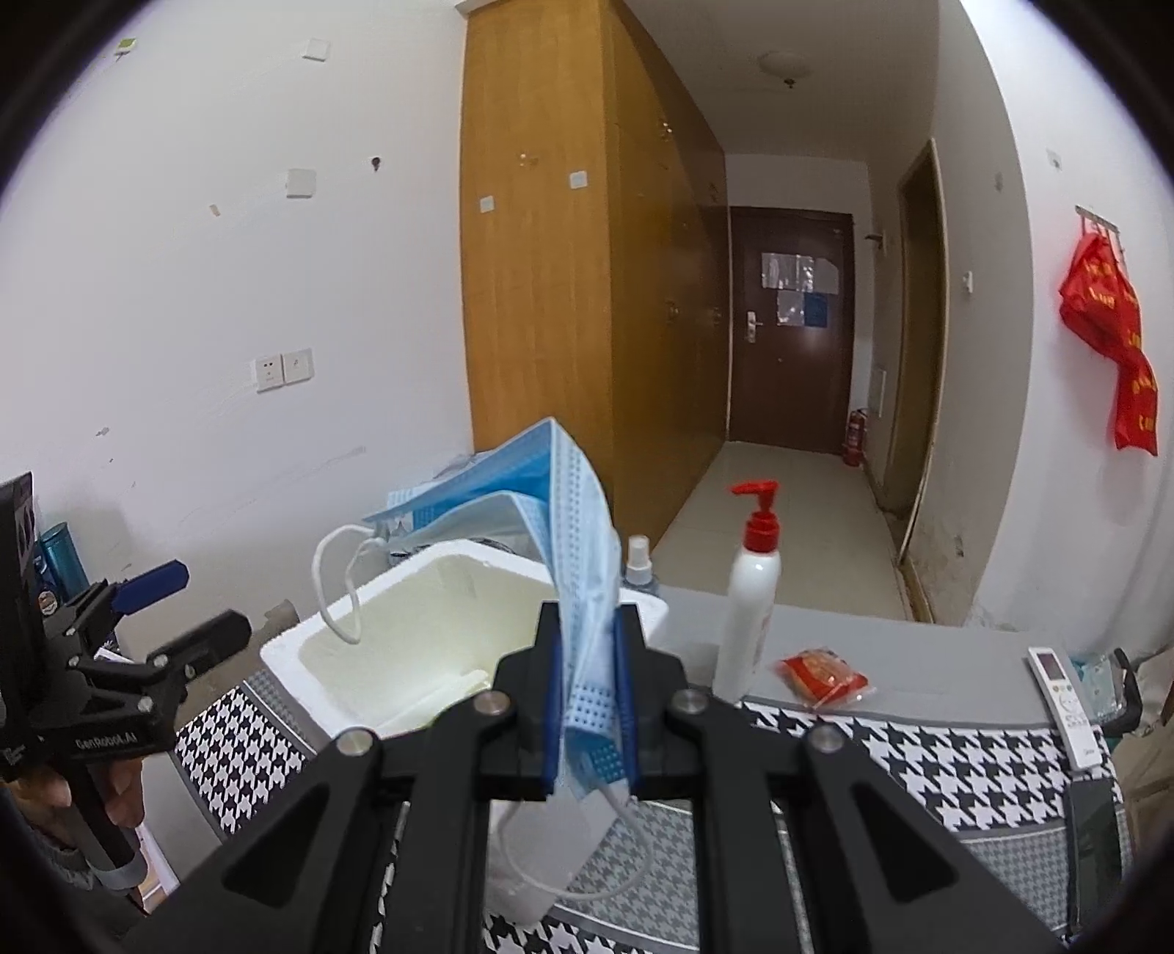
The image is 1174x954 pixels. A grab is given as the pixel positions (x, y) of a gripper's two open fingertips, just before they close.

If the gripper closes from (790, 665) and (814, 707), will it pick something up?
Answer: No

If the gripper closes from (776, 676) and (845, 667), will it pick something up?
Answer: Yes

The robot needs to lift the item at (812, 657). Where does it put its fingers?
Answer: [[784, 655], [821, 719]]

